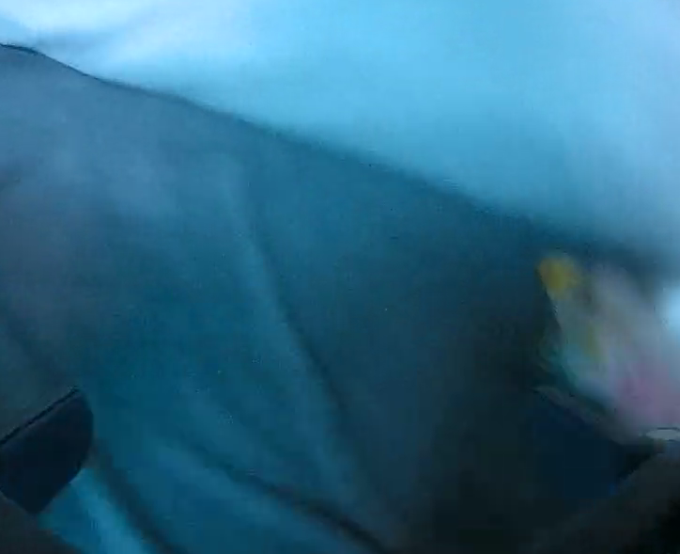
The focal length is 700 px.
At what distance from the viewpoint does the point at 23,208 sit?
422 millimetres

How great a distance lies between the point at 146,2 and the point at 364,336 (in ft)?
1.185

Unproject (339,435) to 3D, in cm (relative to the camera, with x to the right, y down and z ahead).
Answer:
(0.0, 7.4, 32.2)

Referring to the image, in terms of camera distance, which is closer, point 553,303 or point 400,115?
point 553,303

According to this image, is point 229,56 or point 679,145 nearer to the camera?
point 679,145

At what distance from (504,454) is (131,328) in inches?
7.87

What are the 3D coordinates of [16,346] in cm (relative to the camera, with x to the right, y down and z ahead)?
(-16.5, 3.8, 33.1)

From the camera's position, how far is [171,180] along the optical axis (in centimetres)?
46.9

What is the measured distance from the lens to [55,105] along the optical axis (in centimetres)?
53.4

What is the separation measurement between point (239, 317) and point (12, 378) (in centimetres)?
12.6

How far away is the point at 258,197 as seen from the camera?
46.7cm

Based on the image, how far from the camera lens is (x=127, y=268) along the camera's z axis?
0.392 meters

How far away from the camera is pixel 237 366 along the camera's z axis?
347mm

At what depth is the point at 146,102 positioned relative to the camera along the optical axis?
55.4 cm

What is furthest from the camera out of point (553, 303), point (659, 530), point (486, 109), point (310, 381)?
point (486, 109)

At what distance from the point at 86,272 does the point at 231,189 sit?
0.127m

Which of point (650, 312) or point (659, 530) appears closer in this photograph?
point (659, 530)

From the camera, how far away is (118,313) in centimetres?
36.2

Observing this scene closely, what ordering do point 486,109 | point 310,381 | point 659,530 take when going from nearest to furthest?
point 659,530, point 310,381, point 486,109

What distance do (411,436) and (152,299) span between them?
15.8 cm

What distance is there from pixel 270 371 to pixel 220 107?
0.902ft

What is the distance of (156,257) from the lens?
403mm

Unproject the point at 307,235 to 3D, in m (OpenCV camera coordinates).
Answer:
(-0.020, -0.026, 0.441)
